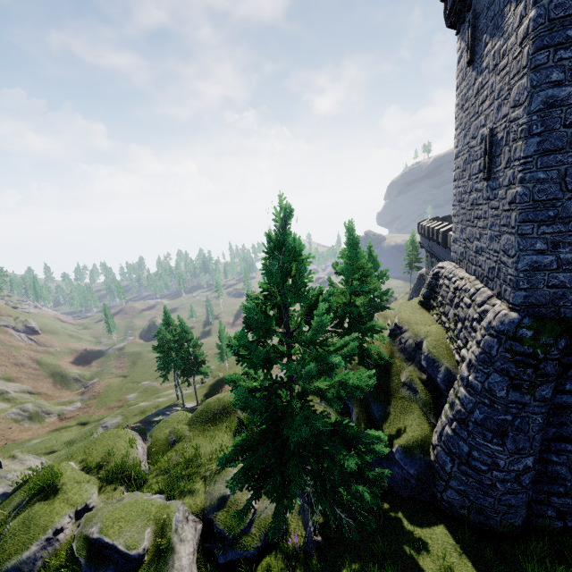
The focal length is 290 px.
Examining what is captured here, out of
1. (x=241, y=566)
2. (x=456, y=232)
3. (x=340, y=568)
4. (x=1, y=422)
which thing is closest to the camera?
(x=340, y=568)

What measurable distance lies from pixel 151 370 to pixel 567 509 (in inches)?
2871

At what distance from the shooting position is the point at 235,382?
10.2 m

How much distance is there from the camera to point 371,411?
15375 millimetres

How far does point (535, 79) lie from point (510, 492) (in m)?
13.6

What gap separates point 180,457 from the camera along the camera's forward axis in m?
15.5

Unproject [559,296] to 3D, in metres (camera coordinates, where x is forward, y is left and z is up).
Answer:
(9.68, -9.24, -0.35)

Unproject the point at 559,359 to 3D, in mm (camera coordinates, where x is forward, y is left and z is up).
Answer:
(9531, -9129, -2457)

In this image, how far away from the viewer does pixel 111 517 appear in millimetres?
10539

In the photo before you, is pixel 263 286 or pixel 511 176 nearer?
pixel 263 286

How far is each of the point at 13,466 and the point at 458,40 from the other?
1645 inches

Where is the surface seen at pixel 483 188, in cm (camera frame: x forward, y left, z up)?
(1274, -882, 436)

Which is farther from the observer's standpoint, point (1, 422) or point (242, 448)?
point (1, 422)

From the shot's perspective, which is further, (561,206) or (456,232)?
(456,232)

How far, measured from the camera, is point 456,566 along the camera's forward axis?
370 inches

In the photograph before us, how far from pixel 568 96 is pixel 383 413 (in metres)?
14.2

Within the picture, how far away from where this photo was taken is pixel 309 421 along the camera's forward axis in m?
7.55

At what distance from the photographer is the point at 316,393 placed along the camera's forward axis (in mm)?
8789

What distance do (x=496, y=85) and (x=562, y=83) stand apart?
333 centimetres

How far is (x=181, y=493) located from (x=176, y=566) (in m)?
3.22

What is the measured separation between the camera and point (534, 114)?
8.79m

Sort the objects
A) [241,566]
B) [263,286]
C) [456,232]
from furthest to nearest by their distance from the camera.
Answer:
1. [456,232]
2. [241,566]
3. [263,286]

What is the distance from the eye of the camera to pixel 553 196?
9.06 metres
